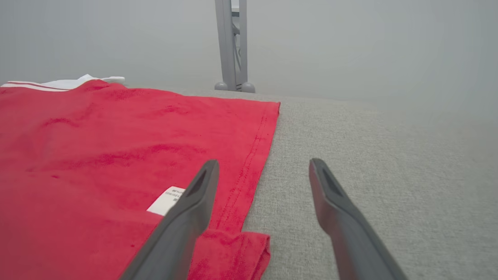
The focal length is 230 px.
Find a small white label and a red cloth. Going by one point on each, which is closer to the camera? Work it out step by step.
Small white label: pixel (162, 204), depth ≈ 15.0 cm
Red cloth: pixel (85, 149), depth ≈ 18.7 cm
Comparison: 15.0 < 18.7
Closer to the camera: small white label
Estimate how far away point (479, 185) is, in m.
0.189
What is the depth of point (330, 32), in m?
0.511
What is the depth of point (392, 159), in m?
0.212
